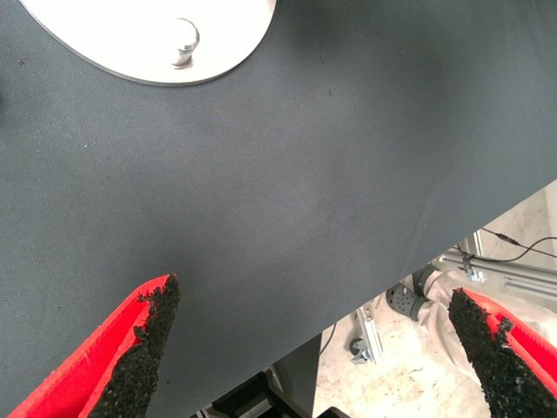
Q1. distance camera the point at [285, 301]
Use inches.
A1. 8.3 in.

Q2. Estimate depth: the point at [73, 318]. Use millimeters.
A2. 158 mm.

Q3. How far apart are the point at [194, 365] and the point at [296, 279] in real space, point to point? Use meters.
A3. 0.077 m.

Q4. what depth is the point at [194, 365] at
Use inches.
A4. 7.4 in.

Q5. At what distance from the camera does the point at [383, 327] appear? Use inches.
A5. 52.7 in.

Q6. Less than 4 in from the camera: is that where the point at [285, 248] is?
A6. No.

